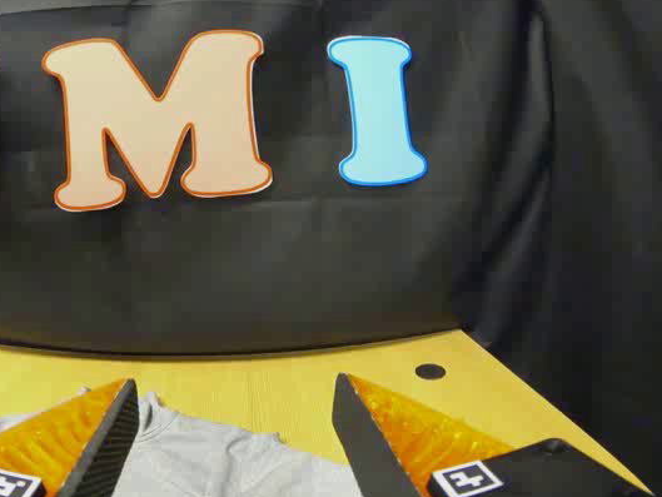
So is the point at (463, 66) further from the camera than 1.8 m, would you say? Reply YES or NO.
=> NO.
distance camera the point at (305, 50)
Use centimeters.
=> 69.4 cm.
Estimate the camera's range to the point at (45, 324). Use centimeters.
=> 61.6 cm.
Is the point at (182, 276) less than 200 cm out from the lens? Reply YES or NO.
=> YES.
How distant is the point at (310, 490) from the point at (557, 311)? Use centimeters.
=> 93.3 cm.
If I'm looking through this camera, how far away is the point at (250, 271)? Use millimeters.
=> 720 mm.
